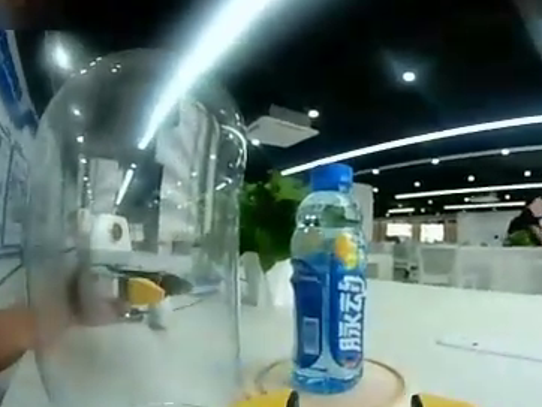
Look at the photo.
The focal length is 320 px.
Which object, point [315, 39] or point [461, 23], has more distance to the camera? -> point [315, 39]
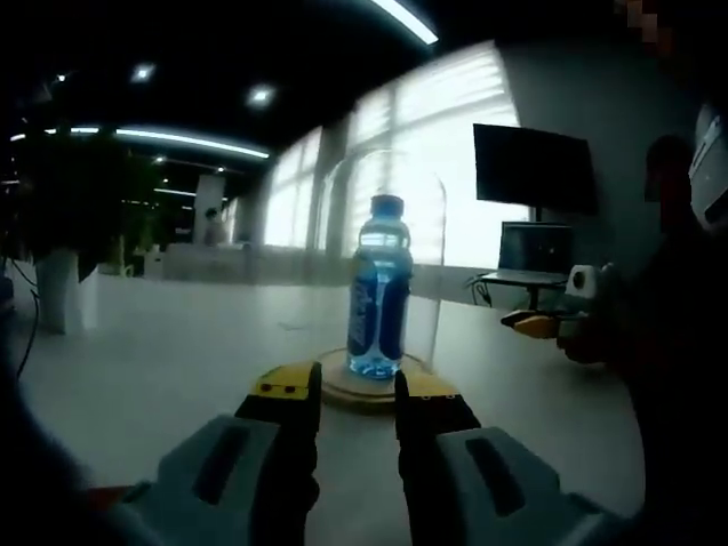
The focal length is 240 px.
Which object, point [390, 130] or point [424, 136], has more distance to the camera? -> point [390, 130]
